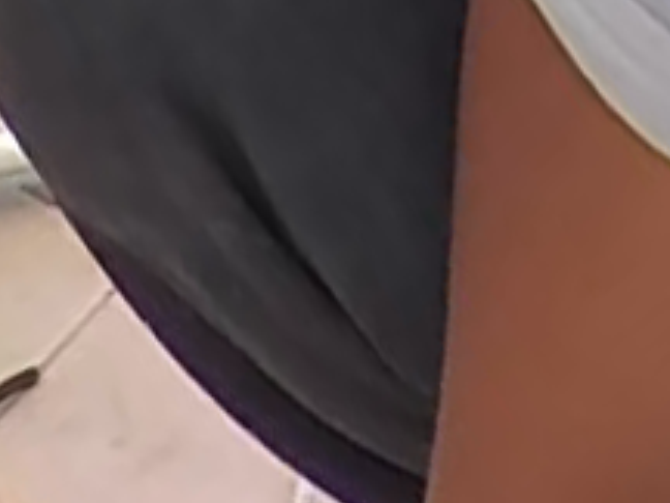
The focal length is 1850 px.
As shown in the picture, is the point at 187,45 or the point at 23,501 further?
the point at 23,501

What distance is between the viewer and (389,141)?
359 mm

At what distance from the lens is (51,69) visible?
0.357 m

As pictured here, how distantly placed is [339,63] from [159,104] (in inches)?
1.38

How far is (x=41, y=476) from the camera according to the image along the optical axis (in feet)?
2.451

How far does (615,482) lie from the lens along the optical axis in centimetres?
31.4

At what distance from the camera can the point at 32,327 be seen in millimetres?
801

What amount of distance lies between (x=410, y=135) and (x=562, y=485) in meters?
0.077

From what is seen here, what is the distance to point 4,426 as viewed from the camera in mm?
765

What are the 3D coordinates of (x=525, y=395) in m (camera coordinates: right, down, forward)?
(0.033, 0.025, 0.328)

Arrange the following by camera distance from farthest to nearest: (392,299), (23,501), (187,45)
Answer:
(23,501)
(392,299)
(187,45)

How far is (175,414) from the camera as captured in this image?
0.766 meters

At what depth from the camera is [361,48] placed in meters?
0.349

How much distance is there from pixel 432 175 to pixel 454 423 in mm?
51

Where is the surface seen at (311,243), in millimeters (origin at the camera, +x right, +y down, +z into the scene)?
(-5, -2, 373)

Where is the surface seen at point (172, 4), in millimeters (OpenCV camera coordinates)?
(-30, -46, 342)

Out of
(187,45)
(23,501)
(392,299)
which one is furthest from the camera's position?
(23,501)

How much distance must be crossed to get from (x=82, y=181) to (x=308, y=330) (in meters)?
0.058

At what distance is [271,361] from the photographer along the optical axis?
1.349 ft

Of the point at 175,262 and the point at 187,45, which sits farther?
the point at 175,262

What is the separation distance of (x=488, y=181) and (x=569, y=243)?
0.025m

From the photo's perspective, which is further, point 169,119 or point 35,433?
point 35,433
